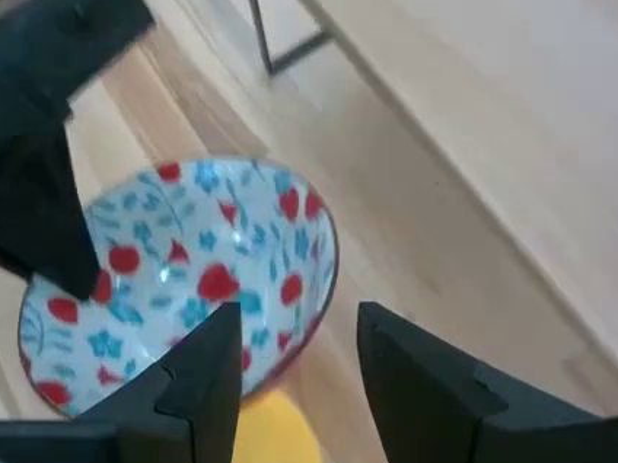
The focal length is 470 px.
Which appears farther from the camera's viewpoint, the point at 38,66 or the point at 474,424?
the point at 38,66

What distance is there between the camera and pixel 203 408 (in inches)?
2.43

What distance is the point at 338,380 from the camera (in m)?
0.319

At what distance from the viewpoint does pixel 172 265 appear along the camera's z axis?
213 mm

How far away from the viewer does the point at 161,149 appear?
1.209 ft

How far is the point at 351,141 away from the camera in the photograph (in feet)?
1.188

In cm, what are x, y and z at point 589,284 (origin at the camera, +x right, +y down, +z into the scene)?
(10.2, 2.0, 18.6)

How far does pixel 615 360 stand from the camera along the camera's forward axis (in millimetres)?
180

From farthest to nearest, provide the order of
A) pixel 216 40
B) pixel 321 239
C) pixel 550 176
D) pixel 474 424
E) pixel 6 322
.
pixel 216 40, pixel 6 322, pixel 550 176, pixel 321 239, pixel 474 424

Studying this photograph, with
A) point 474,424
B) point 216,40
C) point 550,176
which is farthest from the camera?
point 216,40

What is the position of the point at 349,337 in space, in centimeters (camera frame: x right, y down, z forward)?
(2.6, 7.2, 32.6)

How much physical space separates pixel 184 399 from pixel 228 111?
0.338 m

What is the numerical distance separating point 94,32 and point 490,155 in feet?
0.508

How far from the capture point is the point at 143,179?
0.200m

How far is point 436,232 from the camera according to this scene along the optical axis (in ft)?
1.121

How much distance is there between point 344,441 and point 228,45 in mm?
315

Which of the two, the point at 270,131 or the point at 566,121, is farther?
the point at 270,131

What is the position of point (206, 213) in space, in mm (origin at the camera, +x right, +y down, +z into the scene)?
(-47, -8, 211)

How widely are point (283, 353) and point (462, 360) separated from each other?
0.345 feet

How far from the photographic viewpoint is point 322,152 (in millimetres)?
361

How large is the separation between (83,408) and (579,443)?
150 millimetres

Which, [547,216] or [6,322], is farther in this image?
[6,322]

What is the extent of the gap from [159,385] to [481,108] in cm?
18.3
